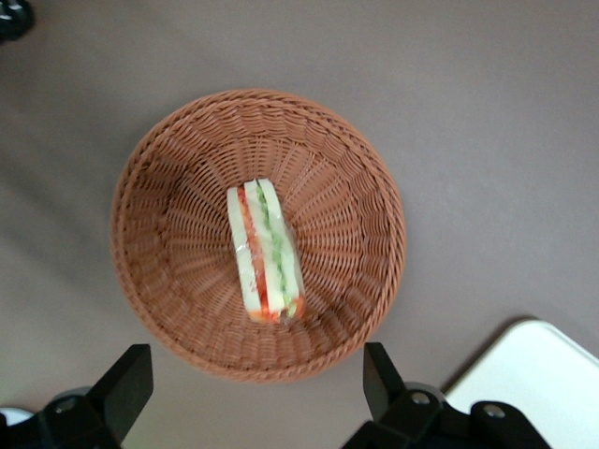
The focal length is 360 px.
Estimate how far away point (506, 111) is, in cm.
36.3
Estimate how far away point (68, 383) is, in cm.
46.2
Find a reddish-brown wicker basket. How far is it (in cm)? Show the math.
Pixel: (231, 137)
Edge pixels: (111, 235), (404, 235)
Apparent size = 404 - 111 = 293 px
Real size ≈ 28.7 cm
Depth = focal length * real size / apparent size = 360 * 28.7 / 293 = 35.3 cm
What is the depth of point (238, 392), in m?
0.447
